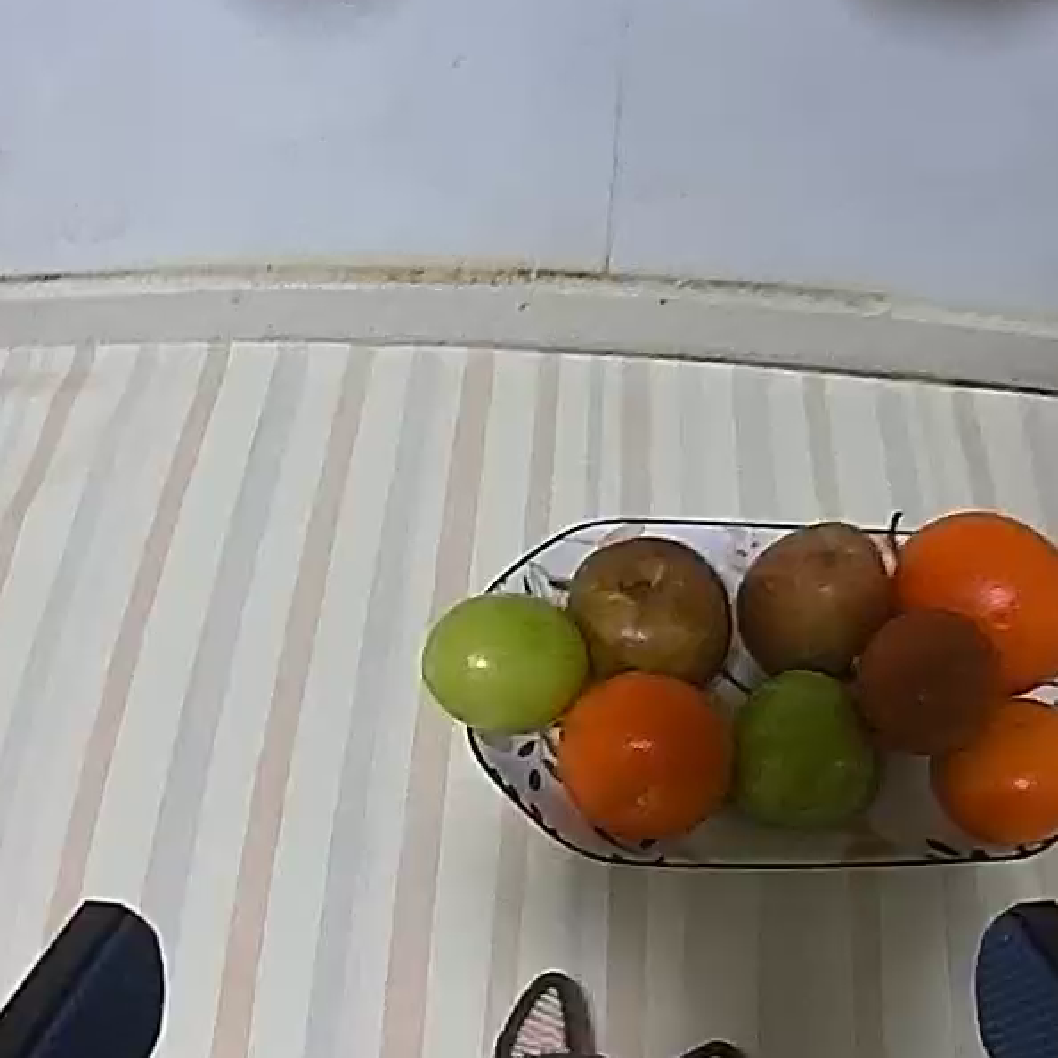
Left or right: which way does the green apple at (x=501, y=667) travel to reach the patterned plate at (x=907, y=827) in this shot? right
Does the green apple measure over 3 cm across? Yes
